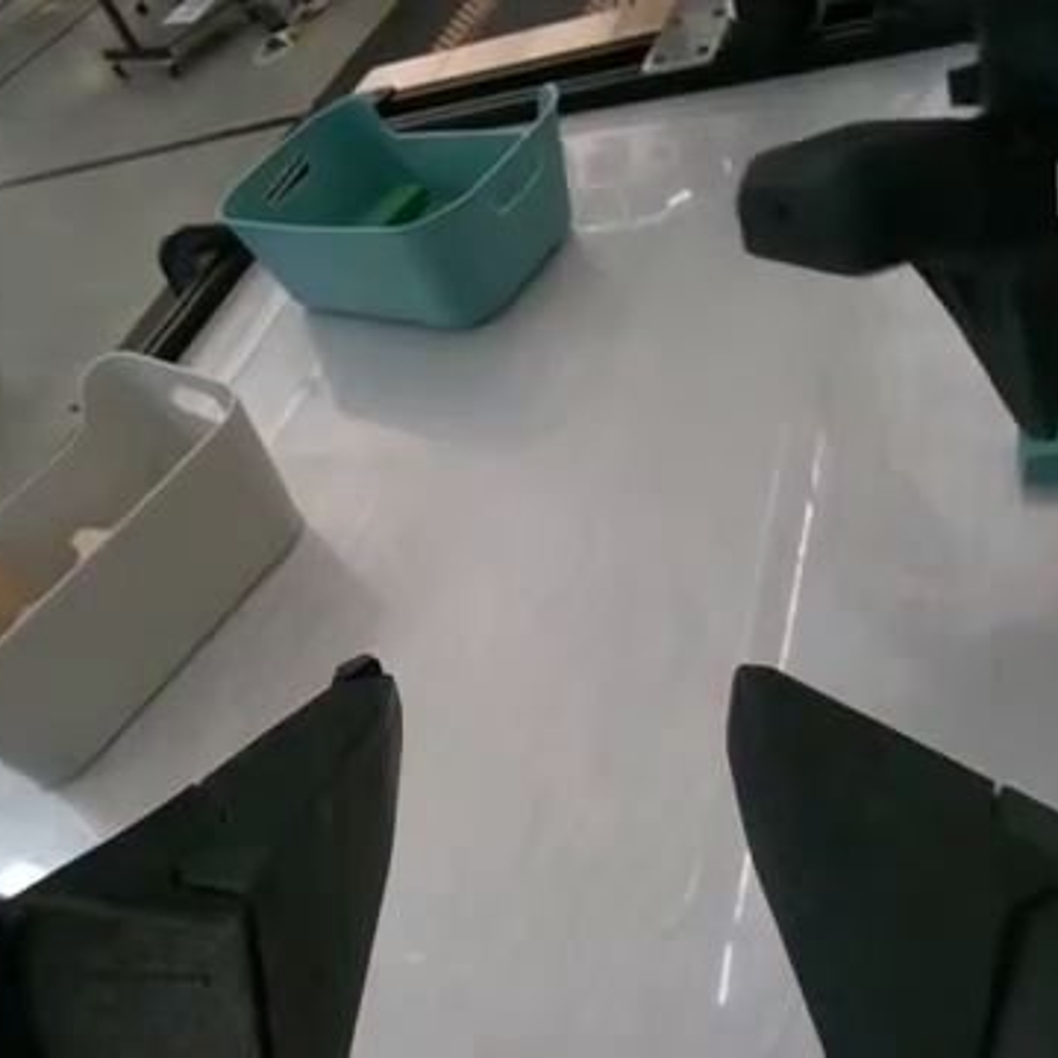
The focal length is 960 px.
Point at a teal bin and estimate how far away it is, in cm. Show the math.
Pixel: (351, 239)
Edges: (228, 223), (568, 203)
Span in the image = √((568 − 228)² + (223 − 203)²) = 341 px
True span ≈ 20.6 cm
Depth = focal length × true span ÷ span in the image = 960 × 20.6 ÷ 341 = 58.0 cm
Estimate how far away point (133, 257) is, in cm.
307.4
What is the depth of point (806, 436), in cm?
40.5
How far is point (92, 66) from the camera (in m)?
4.63
